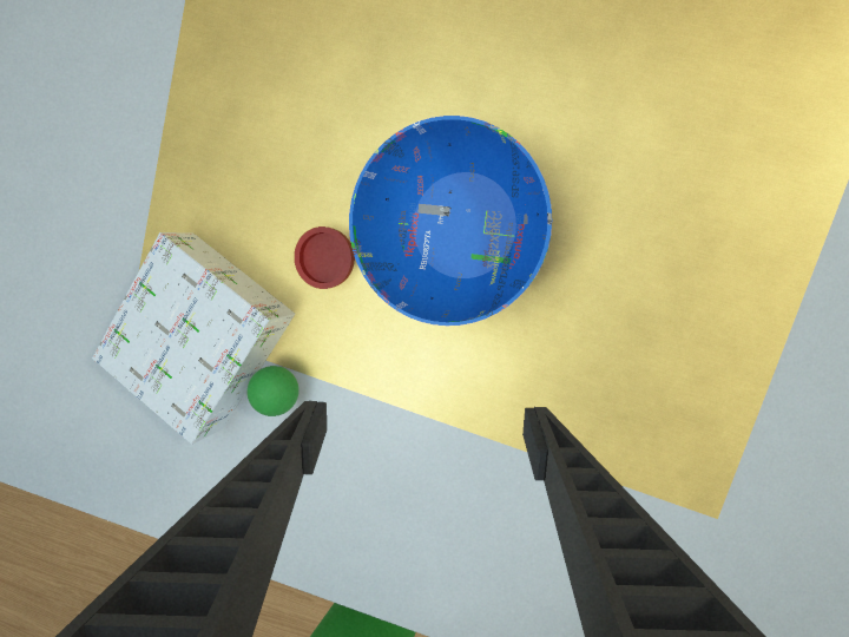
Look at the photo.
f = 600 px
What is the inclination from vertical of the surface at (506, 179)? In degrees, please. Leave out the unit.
46

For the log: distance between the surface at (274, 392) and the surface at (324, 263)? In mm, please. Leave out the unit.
116

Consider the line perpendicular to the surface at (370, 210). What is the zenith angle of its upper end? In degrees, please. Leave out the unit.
74

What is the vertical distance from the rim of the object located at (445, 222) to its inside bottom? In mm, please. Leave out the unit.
61

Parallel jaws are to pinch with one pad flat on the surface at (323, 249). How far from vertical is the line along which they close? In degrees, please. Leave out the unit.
0

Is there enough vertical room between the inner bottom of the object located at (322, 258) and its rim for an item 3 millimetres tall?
Yes.

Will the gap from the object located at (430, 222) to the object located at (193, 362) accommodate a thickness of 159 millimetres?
No.

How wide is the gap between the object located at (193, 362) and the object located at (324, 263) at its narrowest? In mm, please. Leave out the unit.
31

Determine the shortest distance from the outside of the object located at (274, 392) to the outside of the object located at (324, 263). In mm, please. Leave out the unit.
74

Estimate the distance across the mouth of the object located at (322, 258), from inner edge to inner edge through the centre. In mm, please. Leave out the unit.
42

